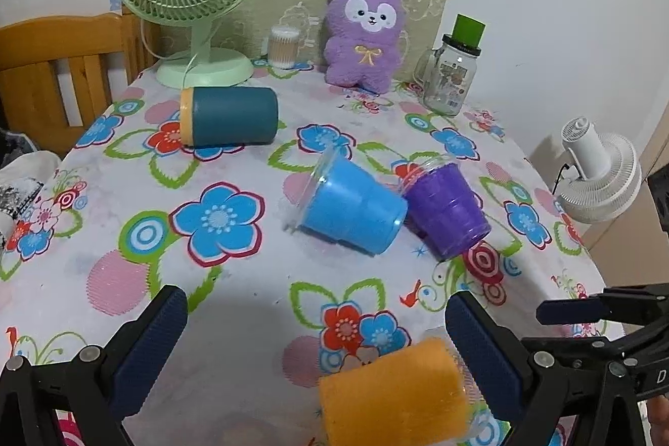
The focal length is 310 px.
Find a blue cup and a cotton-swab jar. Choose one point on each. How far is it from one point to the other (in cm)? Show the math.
Blue cup: pixel (347, 208), depth ≈ 23.2 cm
Cotton-swab jar: pixel (284, 46), depth ≈ 52.4 cm
Gap in the image plane ≈ 30.0 cm
Depth gap = 52.4 - 23.2 = 29.2 cm
Straight-line distance = √(gap in the image plane² + depth gap²) = √(30.0² + 29.2²) = 41.9 cm
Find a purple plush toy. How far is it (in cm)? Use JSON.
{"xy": [365, 33], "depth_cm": 46.7}
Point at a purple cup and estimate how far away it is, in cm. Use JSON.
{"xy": [448, 210], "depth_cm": 25.1}
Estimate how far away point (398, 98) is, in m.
0.535
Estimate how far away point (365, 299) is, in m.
0.234
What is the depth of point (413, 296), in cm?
24.2
